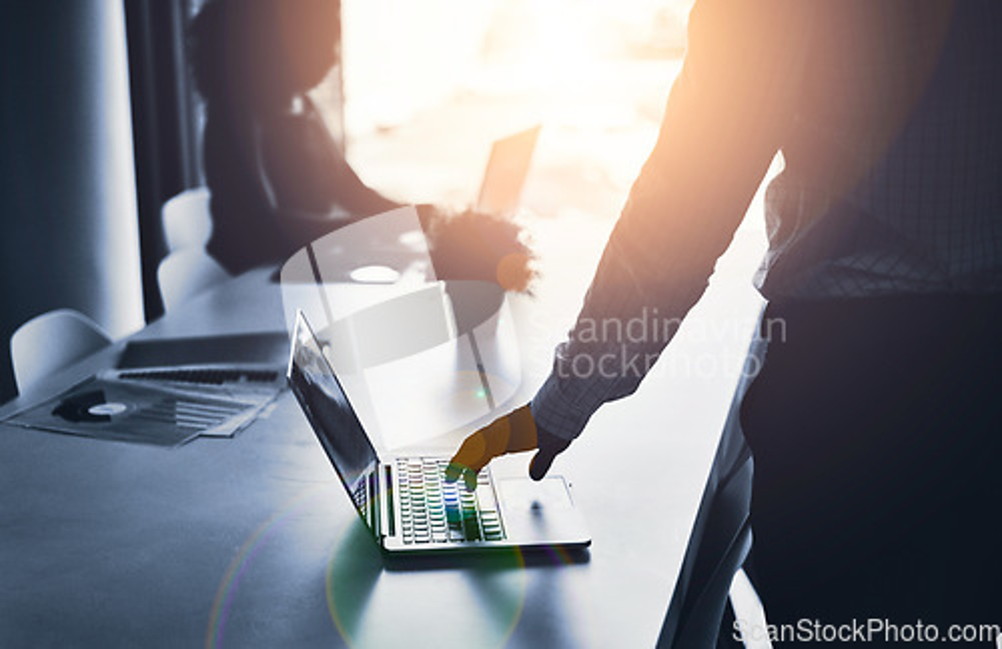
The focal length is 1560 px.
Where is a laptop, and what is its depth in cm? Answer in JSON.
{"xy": [419, 479], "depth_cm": 169.3}
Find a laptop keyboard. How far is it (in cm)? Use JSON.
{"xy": [443, 505], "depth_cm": 163.6}
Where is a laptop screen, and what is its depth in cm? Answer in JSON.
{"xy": [333, 419], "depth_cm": 162.9}
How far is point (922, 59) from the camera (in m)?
1.43
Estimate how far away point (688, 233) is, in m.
1.47
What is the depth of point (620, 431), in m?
1.94
